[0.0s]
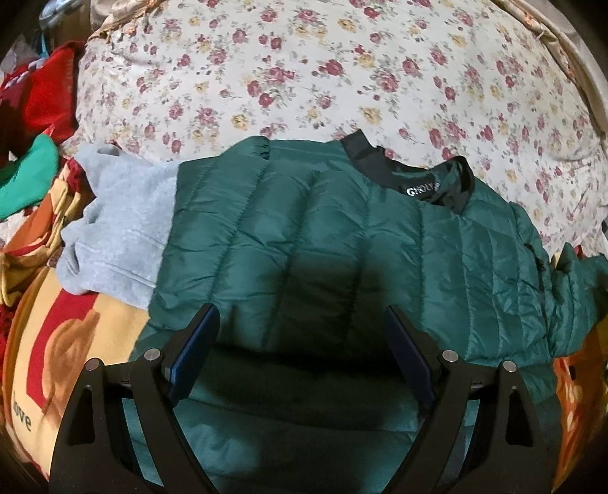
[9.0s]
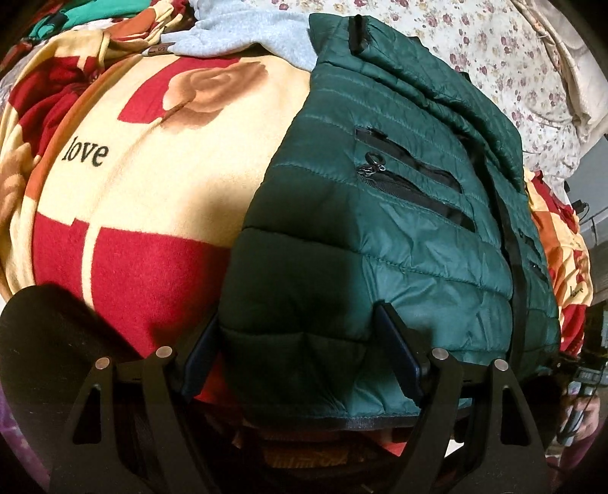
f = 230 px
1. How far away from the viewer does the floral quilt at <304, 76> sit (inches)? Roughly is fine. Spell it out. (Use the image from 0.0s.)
ten inches
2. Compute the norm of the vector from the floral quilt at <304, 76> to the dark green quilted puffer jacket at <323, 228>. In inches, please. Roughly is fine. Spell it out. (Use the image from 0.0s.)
nine inches
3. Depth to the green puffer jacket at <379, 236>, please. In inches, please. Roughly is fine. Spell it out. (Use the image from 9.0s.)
five inches
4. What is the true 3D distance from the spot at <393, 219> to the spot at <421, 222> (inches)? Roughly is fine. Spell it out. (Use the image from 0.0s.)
one inch
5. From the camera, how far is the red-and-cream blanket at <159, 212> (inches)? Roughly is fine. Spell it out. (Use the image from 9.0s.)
five inches
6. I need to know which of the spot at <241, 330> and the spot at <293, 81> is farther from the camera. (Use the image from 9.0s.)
the spot at <293, 81>
